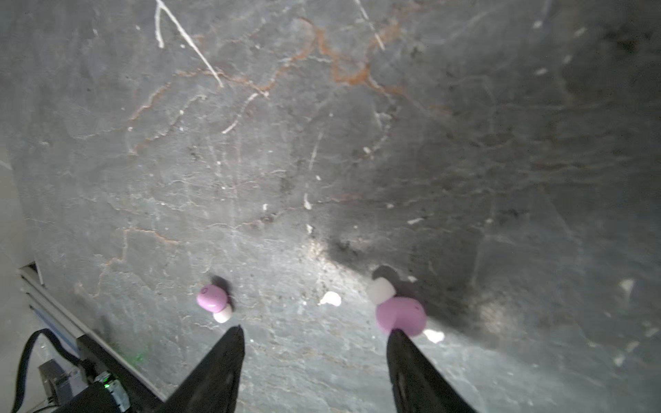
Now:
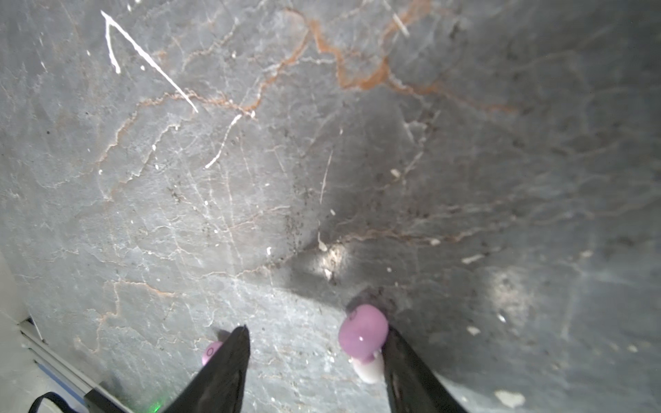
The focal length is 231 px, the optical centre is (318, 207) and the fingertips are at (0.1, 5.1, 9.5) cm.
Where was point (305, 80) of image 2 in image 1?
[309, 72]
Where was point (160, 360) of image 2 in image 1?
[156, 305]
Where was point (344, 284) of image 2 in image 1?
[321, 237]
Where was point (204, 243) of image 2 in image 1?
[212, 198]
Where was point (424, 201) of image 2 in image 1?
[384, 174]
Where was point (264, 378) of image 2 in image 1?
[247, 320]
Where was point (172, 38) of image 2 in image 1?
[211, 26]
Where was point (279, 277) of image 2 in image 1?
[270, 230]
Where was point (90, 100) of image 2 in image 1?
[132, 66]
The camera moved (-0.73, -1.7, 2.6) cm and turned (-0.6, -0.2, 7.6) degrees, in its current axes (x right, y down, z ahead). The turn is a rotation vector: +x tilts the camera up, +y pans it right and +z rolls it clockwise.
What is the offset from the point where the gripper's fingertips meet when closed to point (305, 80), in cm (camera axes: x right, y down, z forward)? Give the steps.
Match in image 1: (309, 72)
Lens distortion: small
With the camera's turn undone = (309, 72) rotated by (0.6, 0.2, -7.6) degrees = (292, 71)
Shift in x = 292 - 305 = -13 px
Pixels from centre = 292 - 318 = -26 px
Depth = (focal length · move right - pixels from centre · move ahead) / shift = (231 · (-0.73) - (-26) · 2.6) / (-13) = (-168.63 - (-67.6)) / (-13) = -101.03 / (-13) = 7.8 cm
Right of the camera ≈ -0.4 cm
Down from the camera ≈ -4.0 cm
From the fingertips = (right, down, depth) - fingertips = (-0.4, -4.0, 7.8) - (0.1, 5.1, 9.5) = (-0.5, -9.1, -1.7) cm
Is that point where the fingertips would close? no
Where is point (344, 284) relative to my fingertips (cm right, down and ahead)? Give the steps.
Match in image 1: (321, 237)
Lens distortion: small
With the camera's turn undone = (321, 237) rotated by (0.6, 0.2, -7.6) degrees = (326, 234)
Shift in y = 234 - 284 = -50 px
Pixels from centre = 234 - 207 = 27 px
Depth = (focal length · move down - pixels from centre · move ahead) / shift = (231 · (-1.7) - 27 · 2.6) / (-50) = (-392.7 - 70.2) / (-50) = -462.9 / (-50) = 9.3 cm
Right of the camera ≈ 1.0 cm
Down from the camera ≈ 2.9 cm
From the fingertips = (right, down, depth) - fingertips = (1.0, 2.9, 9.3) - (0.1, 5.1, 9.5) = (0.9, -2.2, -0.2) cm
Is that point where the fingertips would close? no
